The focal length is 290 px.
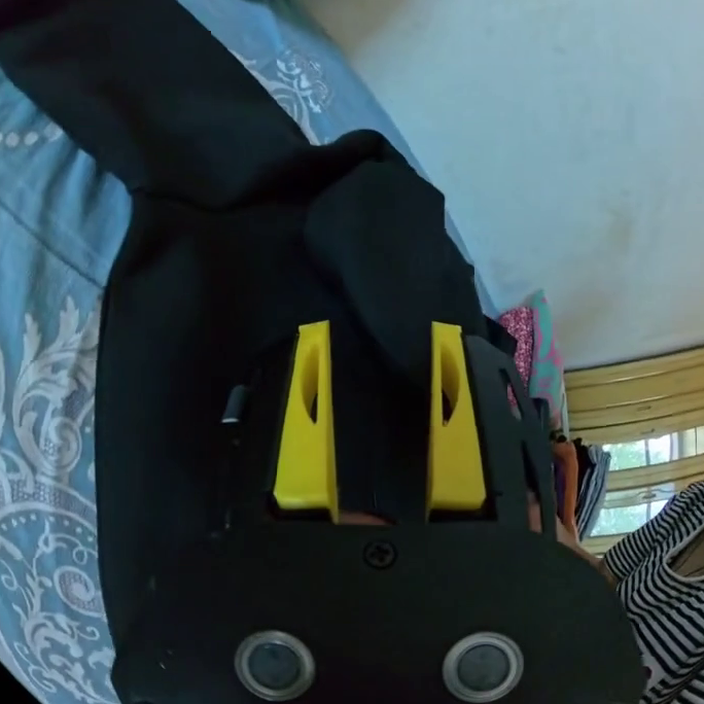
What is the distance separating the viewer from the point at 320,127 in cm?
29.6

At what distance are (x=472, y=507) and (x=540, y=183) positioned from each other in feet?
2.611

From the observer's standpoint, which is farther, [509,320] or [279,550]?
[509,320]

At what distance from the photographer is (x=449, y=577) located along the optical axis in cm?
4.3

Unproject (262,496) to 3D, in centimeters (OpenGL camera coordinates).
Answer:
(-2.3, -3.6, -6.6)

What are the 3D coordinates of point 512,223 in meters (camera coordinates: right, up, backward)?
(0.452, 0.364, -0.697)

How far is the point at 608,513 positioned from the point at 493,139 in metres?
1.906

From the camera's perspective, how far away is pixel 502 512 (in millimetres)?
57

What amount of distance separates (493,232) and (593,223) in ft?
1.012

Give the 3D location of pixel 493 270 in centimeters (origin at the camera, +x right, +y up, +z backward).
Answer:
(48.6, 28.1, -89.9)

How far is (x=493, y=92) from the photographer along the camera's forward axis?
0.381 metres

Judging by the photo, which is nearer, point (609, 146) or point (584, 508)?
point (609, 146)

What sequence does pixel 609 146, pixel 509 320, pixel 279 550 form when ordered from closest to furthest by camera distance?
1. pixel 279 550
2. pixel 609 146
3. pixel 509 320

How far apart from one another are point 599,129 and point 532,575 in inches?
30.36

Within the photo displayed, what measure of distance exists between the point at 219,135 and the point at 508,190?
27.94 inches

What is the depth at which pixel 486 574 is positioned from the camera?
0.043 meters

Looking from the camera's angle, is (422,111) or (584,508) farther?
(584,508)

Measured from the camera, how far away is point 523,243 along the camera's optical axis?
75.3 centimetres

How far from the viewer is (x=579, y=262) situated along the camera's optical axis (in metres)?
0.749

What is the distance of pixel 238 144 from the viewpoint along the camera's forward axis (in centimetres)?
17.1

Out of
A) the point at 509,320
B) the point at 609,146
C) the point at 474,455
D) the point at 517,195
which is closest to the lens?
the point at 474,455

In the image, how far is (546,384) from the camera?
762 mm

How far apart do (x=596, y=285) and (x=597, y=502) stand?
885 mm
